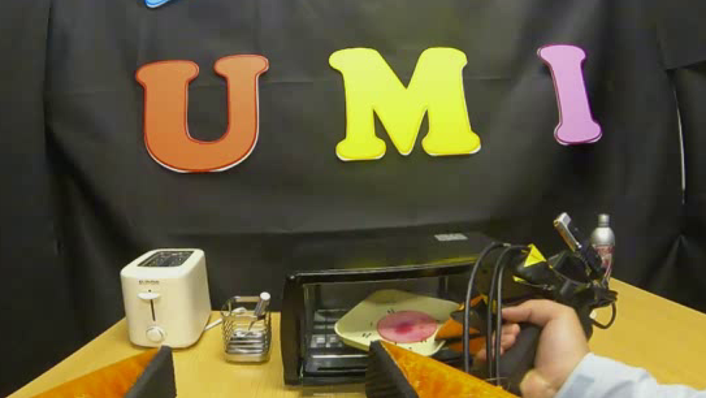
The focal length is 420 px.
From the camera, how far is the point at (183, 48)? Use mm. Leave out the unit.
809
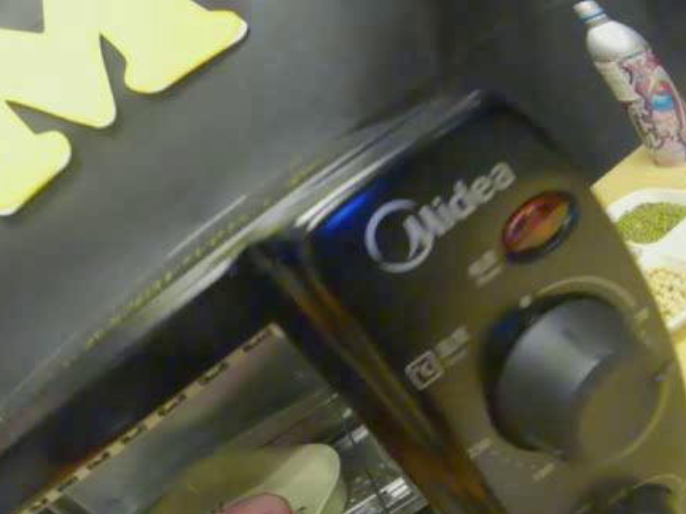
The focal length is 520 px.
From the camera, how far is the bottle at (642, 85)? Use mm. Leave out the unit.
379
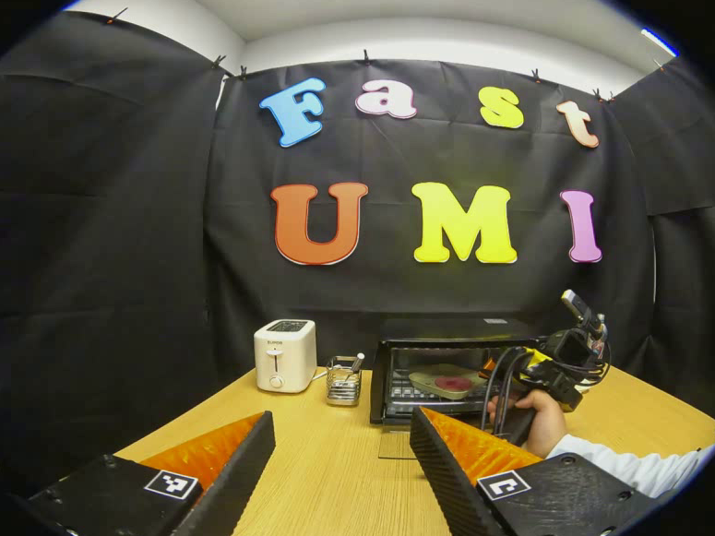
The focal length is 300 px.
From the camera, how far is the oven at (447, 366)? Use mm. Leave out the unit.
586
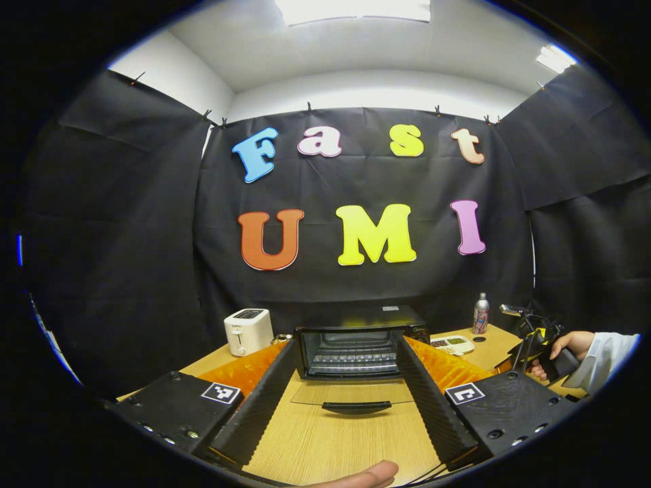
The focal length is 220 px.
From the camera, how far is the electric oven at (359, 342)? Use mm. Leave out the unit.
583
